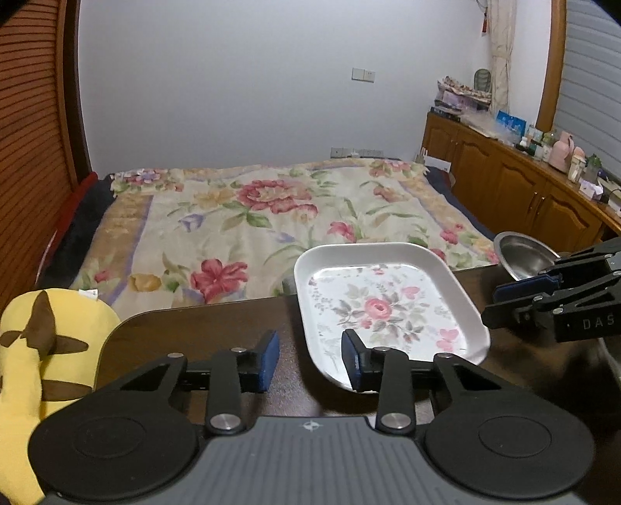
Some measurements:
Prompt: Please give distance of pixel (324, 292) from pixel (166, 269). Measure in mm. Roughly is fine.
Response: approximately 517 mm

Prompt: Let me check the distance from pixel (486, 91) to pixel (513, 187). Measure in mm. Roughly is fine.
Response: approximately 987 mm

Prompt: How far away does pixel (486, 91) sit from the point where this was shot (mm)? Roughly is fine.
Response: approximately 1614 mm

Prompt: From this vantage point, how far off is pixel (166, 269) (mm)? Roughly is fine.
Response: approximately 625 mm

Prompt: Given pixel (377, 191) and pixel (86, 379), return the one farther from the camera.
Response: pixel (377, 191)

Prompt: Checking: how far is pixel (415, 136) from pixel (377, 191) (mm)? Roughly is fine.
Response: approximately 1320 mm

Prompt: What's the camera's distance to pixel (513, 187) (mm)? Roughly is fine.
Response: approximately 1281 mm

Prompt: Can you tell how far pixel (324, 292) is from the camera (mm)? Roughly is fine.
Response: approximately 250 mm

